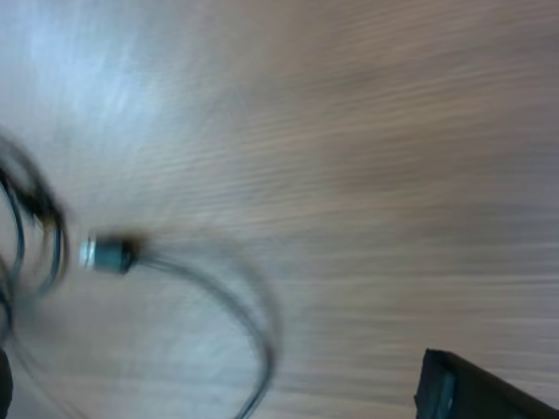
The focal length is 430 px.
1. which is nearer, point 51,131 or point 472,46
point 472,46
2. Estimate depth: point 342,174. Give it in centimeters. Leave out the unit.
16.6
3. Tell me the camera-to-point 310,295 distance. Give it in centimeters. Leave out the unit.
18.9
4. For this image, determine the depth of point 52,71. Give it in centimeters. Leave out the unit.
17.6
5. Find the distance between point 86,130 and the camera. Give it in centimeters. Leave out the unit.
18.3
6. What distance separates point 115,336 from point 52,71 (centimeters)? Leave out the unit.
14.0
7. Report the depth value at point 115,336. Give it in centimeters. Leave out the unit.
22.7
